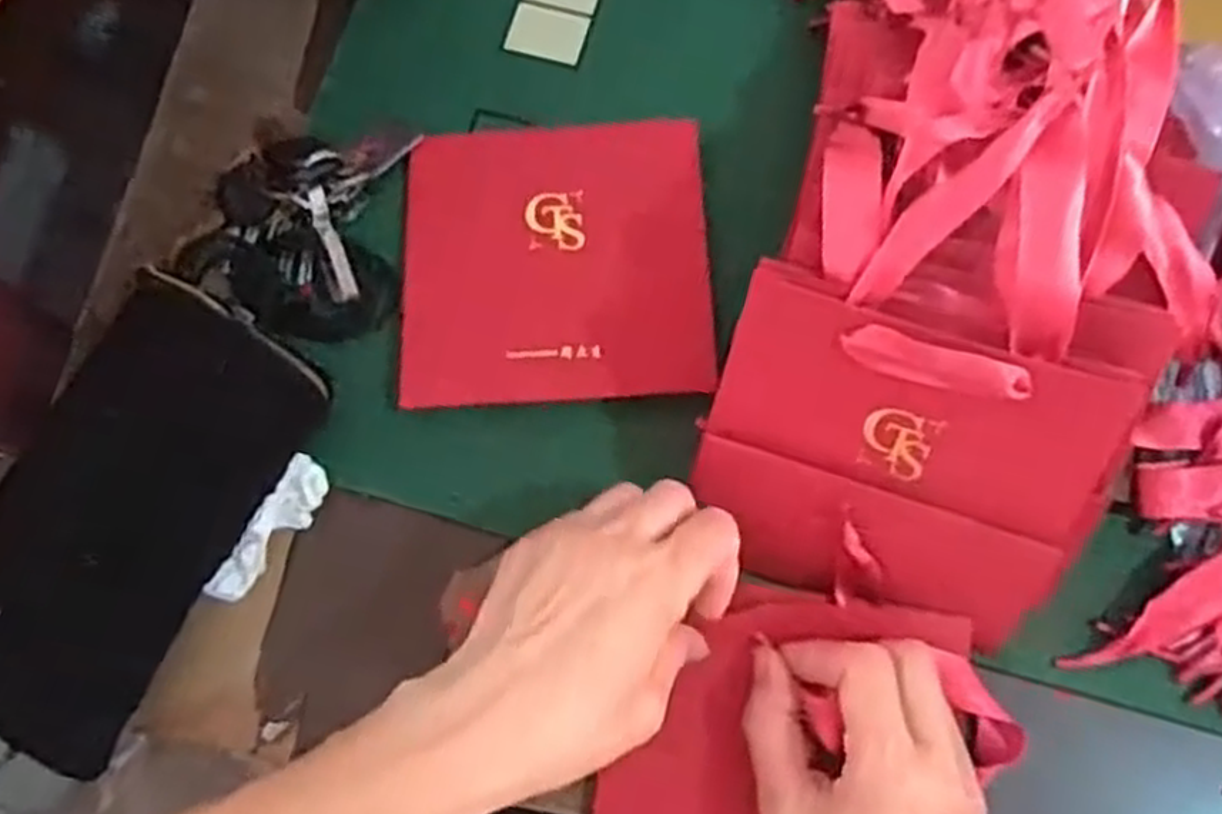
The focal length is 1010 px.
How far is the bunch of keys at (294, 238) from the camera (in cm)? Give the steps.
Edge pixels: (169, 270), (396, 270)
True span ≈ 10.5 cm
Span in pixels = 396 - 169 = 227 px
Depth = focal length × true span / span in pixels = 1010 × 10.5 / 227 = 46.7 cm
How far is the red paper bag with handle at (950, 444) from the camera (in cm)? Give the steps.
Edge pixels: (724, 362), (1111, 494)
True span ≈ 15.4 cm
Span in pixels = √((1111 - 724)² + (494 - 362)²) = 409 px
Depth = focal length × true span / span in pixels = 1010 × 15.4 / 409 = 38.0 cm
